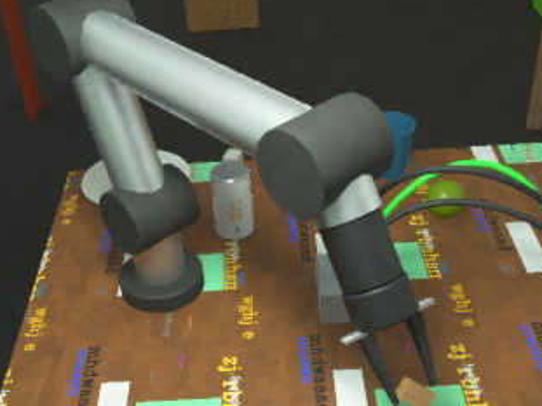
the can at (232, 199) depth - 1.318 metres
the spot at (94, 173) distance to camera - 1.539 metres
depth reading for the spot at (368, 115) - 0.846 metres
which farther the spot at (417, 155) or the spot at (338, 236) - the spot at (417, 155)
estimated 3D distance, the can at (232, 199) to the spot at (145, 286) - 0.210 metres
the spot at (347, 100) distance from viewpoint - 0.861 metres
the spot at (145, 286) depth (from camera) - 1.220 metres
